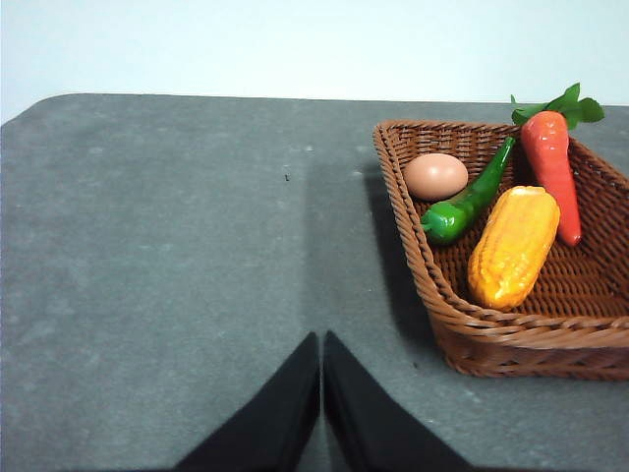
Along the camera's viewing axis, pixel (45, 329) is 28.2 centimetres out.
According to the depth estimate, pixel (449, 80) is 72.1 centimetres from the camera.
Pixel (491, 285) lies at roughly 26.7 centimetres from the camera.
